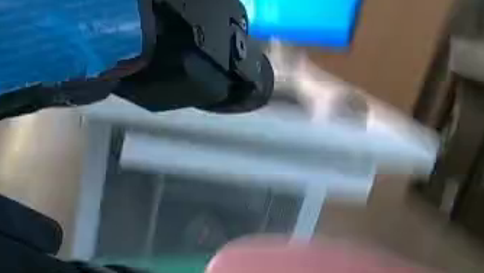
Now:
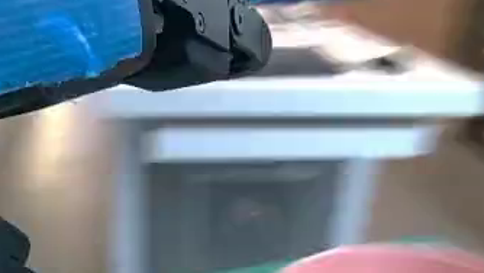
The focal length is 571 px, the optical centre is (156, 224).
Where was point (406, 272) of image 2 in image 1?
[327, 266]
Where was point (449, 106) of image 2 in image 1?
[397, 152]
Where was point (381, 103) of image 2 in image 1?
[337, 139]
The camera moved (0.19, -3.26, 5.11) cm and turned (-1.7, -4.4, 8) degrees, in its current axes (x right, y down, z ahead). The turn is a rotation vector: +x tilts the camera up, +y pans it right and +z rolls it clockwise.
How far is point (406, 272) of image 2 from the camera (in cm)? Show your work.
In image 1: (327, 266)
Lens distortion: small
Without the rotation = (327, 266) rotated by (1.7, 4.4, -8) degrees = (379, 222)
Disparity in y = 222 - 272 = -50 px
Pixels from centre = 222 - 224 = -2 px
Depth = (focal length × move down - pixels from centre × move ahead) / disparity = (571 × (-3.26) - (-2) × 5.11) / (-50) = (-1861.46 - (-10.22)) / (-50) = -1851.24 / (-50) = 37.0 cm
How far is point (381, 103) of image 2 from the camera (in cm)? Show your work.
In image 1: (337, 139)
Lens distortion: small
Without the rotation = (337, 139) rotated by (1.7, 4.4, -8) degrees = (372, 91)
Disparity in y = 91 - 103 = -12 px
Pixels from centre = 91 - 224 = -133 px
Depth = (focal length × move down - pixels from centre × move ahead) / disparity = (571 × (-3.26) - (-133) × 5.11) / (-12) = (-1861.46 - (-679.63)) / (-12) = -1181.83 / (-12) = 98.5 cm
